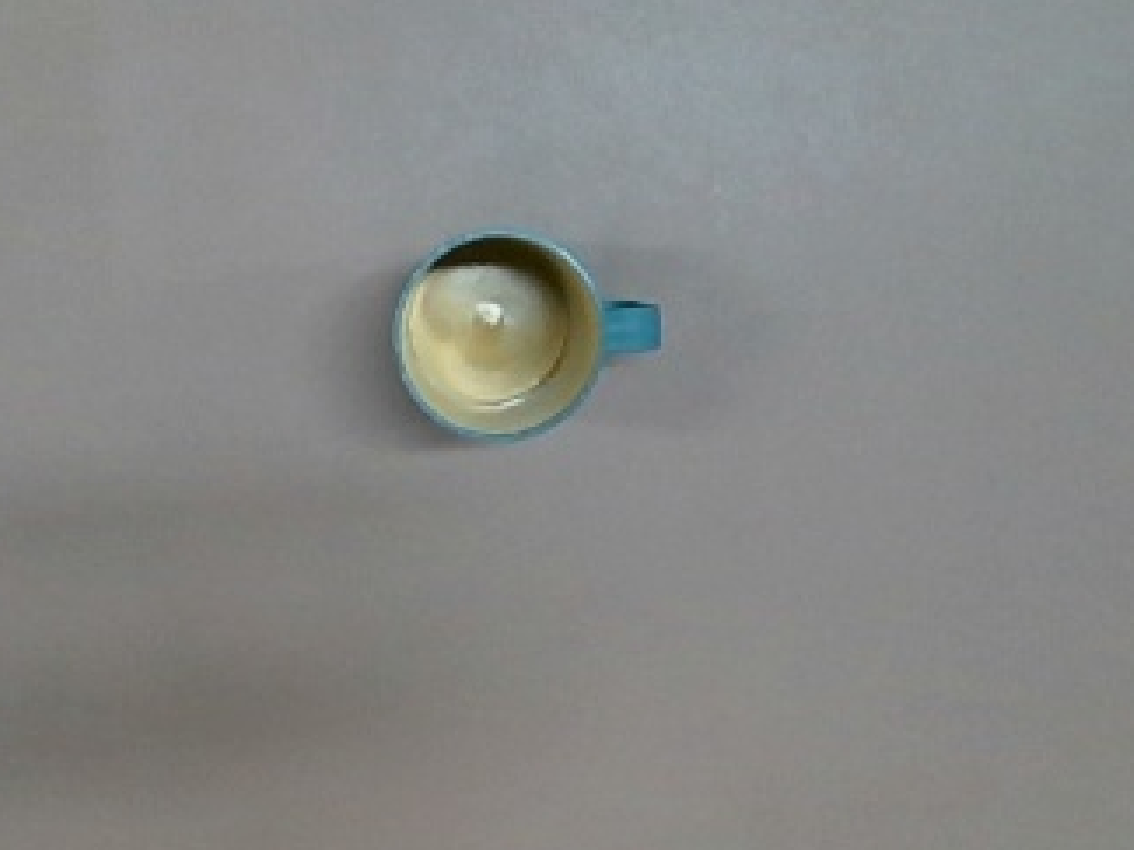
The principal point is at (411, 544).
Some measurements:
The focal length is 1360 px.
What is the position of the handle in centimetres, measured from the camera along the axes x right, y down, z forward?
(9.6, -9.8, 59.1)
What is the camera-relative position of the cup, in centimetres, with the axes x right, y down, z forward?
(4.4, -9.7, 61.3)
